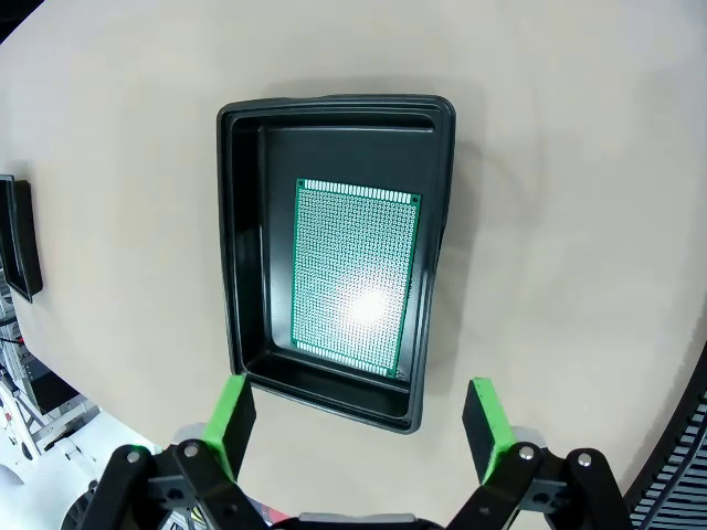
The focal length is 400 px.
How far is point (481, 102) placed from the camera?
0.612 ft

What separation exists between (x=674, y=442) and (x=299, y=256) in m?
0.274

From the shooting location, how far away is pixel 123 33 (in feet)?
0.890

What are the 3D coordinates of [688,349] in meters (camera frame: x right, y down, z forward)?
(0.199, 0.043, 0.170)

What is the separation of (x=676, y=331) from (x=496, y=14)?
0.668 ft

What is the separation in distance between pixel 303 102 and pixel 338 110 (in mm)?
20

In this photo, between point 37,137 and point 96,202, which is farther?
point 37,137

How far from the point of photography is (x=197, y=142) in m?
0.268

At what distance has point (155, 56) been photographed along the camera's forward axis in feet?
0.863

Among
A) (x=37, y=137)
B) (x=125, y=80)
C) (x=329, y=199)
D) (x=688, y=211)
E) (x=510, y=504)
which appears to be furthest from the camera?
(x=37, y=137)

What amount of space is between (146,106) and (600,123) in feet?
1.079

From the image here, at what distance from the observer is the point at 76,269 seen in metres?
0.397

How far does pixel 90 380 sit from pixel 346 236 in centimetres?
47.3

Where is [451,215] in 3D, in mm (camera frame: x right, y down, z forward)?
(55, -33, 212)

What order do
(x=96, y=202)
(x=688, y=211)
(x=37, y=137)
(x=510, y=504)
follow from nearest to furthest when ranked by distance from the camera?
(x=510, y=504), (x=688, y=211), (x=96, y=202), (x=37, y=137)

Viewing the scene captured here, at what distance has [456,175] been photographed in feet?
0.668

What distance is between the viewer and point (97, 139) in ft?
1.046

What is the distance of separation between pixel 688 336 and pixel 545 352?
0.094 metres

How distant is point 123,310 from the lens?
372 mm

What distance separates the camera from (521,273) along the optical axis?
204 mm

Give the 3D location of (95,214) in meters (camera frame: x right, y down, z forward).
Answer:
(-0.268, -0.064, 0.349)

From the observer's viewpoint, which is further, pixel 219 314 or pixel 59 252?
pixel 59 252
